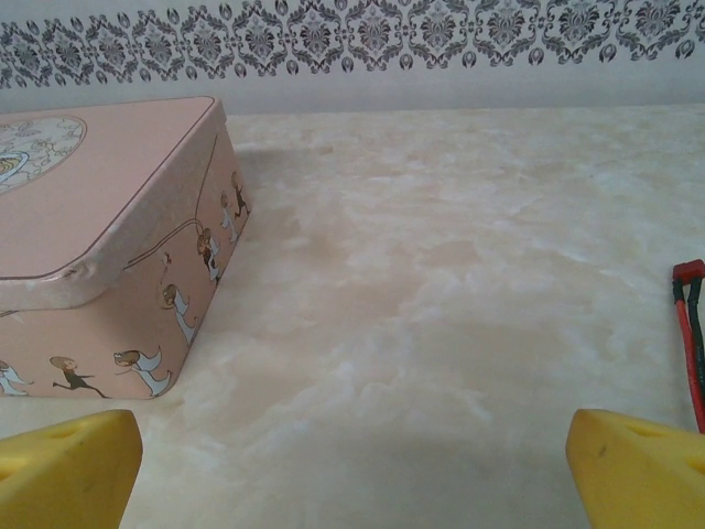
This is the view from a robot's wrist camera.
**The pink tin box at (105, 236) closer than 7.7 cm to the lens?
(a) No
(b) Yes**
(a)

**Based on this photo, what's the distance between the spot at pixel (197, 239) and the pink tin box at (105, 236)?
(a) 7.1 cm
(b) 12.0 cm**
(a)

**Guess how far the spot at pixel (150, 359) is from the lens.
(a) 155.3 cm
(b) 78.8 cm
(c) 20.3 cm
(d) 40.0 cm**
(c)

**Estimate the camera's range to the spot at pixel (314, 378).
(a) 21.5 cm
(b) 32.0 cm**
(a)

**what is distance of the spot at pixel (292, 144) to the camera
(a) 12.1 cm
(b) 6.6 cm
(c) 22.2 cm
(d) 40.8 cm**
(d)

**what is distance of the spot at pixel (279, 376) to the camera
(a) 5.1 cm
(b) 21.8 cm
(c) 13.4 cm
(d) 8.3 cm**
(b)

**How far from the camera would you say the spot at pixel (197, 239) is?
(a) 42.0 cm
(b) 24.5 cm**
(b)

